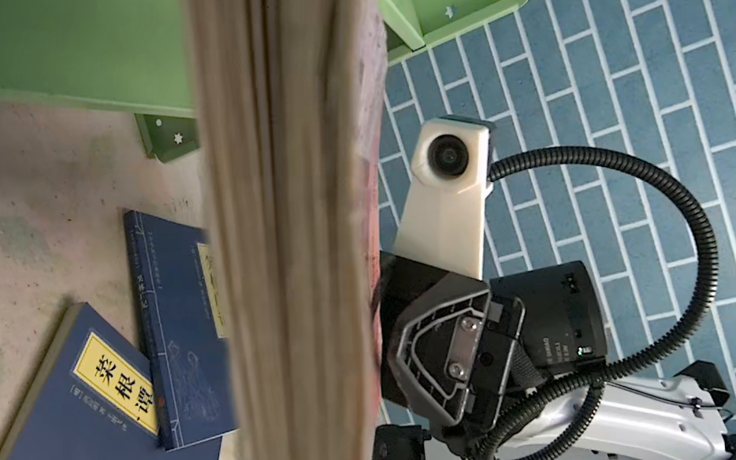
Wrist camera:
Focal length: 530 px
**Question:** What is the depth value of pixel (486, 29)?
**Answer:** It's about 761mm away.

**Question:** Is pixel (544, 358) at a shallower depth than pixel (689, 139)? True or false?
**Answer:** true

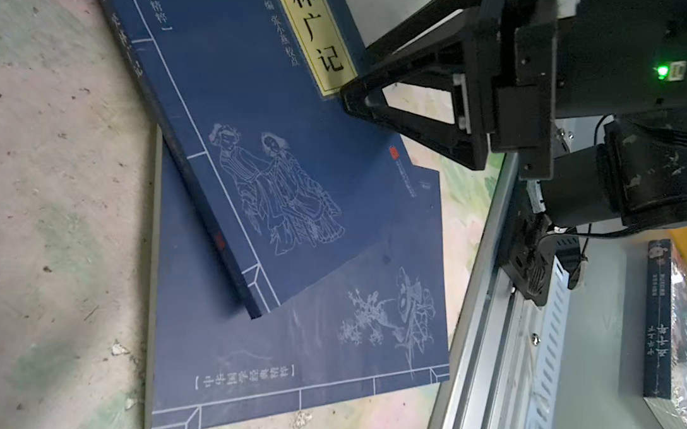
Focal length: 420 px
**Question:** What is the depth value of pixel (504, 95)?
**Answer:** It's about 170mm away.

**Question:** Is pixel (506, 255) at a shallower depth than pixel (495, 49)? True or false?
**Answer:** false

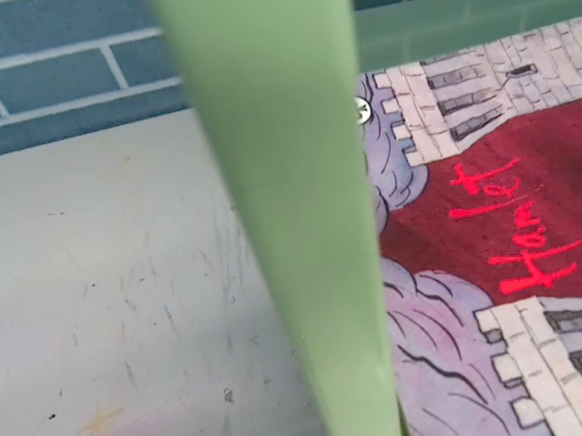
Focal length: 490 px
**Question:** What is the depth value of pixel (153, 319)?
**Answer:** It's about 316mm away.

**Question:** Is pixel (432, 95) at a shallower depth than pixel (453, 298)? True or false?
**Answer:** false

